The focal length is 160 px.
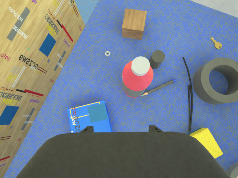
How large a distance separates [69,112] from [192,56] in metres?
0.37

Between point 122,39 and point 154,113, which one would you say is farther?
point 122,39

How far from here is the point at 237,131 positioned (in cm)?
40.9

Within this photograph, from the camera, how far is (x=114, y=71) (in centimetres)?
44.8

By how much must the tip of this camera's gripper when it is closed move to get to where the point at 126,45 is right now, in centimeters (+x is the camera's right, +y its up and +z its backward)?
(1.9, 16.4, -31.4)

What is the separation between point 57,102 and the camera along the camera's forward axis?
436mm

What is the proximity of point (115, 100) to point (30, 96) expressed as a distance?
541mm

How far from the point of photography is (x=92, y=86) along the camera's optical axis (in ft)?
1.45

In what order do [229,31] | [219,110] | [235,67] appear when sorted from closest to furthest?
1. [235,67]
2. [219,110]
3. [229,31]

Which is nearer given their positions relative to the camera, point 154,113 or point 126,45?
point 154,113

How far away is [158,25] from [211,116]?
299mm

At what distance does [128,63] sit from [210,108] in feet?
0.89

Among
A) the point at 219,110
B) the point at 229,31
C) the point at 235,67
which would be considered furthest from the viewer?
the point at 229,31

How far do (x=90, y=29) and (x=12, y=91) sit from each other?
1.424 feet

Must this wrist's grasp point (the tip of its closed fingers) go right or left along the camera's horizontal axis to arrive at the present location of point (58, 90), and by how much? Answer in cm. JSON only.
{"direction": "left", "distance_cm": 17.1}

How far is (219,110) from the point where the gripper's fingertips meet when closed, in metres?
0.38

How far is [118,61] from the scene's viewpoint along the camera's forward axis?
0.45 metres

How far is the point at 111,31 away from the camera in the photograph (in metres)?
0.47

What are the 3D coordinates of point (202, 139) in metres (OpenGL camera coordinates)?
(0.199, -0.122, -0.378)

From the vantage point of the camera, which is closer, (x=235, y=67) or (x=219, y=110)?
(x=235, y=67)

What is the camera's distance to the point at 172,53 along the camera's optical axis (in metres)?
0.45

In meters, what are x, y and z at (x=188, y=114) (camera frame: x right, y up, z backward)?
(0.186, -0.068, -0.420)

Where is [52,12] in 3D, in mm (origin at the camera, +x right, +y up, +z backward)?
(-282, 325, -671)

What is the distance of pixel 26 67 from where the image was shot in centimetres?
66.0

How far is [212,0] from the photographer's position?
692 millimetres

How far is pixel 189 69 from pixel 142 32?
166mm

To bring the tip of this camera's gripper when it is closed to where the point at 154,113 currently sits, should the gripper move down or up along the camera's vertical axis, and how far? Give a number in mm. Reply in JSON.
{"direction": "down", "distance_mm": 29}
